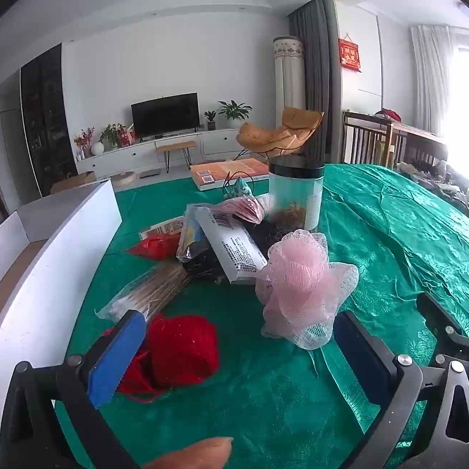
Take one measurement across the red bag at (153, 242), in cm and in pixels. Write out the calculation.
Real span ≈ 3.4 cm
Edge pixels: (153, 233), (153, 260)
Span in the image = 260 - 233 = 27 px
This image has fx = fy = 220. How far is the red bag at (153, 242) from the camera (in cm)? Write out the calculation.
Distance from the camera = focal length × real span / span in the image = 220 × 3.4 / 27 = 27.7 cm
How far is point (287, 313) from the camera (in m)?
0.179
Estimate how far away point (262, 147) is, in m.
1.863
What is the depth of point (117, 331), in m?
0.084
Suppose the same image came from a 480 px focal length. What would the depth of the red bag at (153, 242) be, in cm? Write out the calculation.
Distance from the camera = focal length × real span / span in the image = 480 × 3.4 / 27 = 60.4 cm
